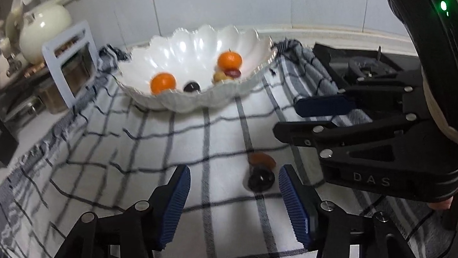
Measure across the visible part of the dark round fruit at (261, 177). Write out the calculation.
Actual size ≈ 2.8 cm
Edge pixels: (260, 192), (262, 164)
Size in pixels = √((262 − 260)² + (192 − 164)²) = 28 px
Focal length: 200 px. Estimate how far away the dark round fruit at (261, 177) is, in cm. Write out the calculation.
Depth = focal length × actual size / size in pixels = 200 × 2.8 / 28 = 20.0 cm
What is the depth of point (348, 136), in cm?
10.0
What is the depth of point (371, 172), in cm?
7.2
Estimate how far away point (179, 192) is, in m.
0.098
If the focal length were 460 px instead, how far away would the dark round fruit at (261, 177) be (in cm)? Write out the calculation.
Depth = focal length × actual size / size in pixels = 460 × 2.8 / 28 = 46.0 cm
